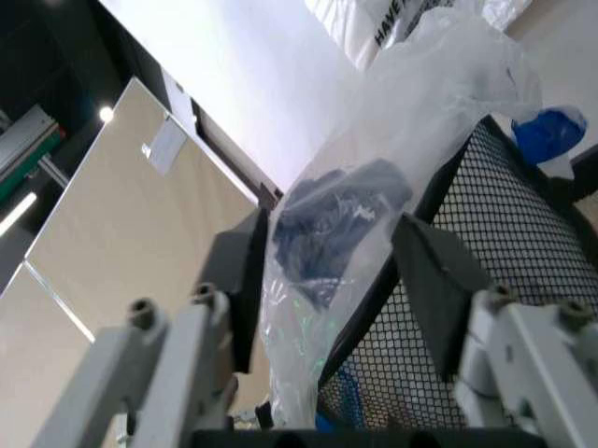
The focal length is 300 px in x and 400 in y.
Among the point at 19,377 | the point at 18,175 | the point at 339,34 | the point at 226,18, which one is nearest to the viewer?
the point at 339,34

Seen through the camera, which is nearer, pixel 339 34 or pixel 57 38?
pixel 339 34

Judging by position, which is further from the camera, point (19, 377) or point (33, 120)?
point (33, 120)

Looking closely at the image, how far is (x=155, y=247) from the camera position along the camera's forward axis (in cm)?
206.0

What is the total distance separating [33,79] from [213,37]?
3318mm

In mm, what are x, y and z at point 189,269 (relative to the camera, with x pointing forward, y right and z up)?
(2079, -738, -219)

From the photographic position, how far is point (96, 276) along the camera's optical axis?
1985 mm

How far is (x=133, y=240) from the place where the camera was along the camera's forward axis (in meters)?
2.042

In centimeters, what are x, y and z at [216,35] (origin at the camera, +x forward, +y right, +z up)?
(80.3, -21.4, 38.3)

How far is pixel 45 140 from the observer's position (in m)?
3.036

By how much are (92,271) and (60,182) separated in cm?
195.9

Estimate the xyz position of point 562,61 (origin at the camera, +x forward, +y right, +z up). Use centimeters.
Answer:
(36.9, 32.6, 15.2)

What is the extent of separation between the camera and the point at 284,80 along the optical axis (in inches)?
29.12

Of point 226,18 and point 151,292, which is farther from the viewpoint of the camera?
point 151,292

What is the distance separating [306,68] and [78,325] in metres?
2.073

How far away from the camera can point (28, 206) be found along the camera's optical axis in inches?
125.06

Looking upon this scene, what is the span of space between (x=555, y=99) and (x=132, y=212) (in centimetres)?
222.0

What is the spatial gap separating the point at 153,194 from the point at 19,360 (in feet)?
3.668

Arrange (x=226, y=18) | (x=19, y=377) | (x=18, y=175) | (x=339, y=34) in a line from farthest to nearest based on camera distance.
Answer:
(x=18, y=175)
(x=19, y=377)
(x=226, y=18)
(x=339, y=34)

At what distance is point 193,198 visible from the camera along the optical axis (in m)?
2.153

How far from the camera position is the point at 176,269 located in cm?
206.5

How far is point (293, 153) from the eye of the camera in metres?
0.909

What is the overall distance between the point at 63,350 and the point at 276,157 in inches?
74.30
